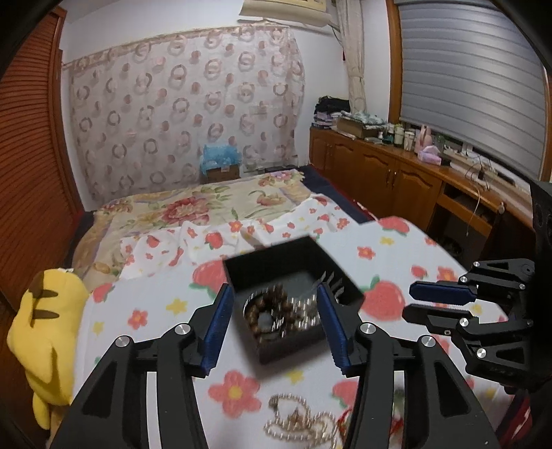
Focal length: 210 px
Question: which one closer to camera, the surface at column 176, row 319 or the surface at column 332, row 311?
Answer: the surface at column 332, row 311

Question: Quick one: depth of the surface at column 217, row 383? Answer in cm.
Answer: around 18.3 cm

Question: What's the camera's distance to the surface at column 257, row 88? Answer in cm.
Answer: around 166.0 cm

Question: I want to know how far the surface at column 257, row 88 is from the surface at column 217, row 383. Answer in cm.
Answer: around 214.2 cm

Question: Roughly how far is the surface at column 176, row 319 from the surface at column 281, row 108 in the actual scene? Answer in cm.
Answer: around 210.1 cm

